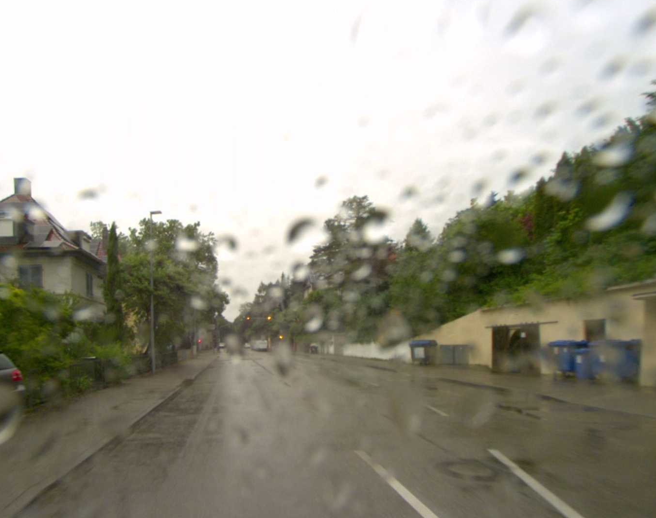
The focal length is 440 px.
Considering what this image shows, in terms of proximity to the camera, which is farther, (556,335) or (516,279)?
(516,279)

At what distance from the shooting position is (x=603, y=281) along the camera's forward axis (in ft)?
62.9

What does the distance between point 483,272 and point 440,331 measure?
3860 millimetres

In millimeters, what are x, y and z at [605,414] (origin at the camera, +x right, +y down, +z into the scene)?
(6479, 3847, 11604)

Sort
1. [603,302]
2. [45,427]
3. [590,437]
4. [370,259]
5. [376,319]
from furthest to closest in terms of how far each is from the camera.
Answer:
[370,259] > [376,319] > [603,302] > [590,437] > [45,427]

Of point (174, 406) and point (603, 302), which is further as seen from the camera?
point (603, 302)

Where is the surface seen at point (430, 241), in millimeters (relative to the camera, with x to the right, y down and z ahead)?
(12040, -1651, 61021)

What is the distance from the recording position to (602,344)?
656 inches

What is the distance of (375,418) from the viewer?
32.8 feet

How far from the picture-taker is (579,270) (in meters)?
21.1

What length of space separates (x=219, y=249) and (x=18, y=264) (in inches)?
1699

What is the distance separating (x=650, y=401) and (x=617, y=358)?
1.49 m

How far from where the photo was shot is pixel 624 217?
69.6ft

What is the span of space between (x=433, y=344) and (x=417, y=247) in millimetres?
34207

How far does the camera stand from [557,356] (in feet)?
58.0

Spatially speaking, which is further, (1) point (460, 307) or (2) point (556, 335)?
(1) point (460, 307)

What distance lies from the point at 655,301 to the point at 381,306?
64.9ft

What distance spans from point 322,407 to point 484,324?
1626 centimetres

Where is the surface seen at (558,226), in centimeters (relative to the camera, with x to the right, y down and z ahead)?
(1049, -120, 2439)

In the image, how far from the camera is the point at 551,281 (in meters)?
24.3

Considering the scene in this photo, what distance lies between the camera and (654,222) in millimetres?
17681

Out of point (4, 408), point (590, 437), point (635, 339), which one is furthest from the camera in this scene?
point (635, 339)

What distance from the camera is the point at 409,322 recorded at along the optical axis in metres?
28.0
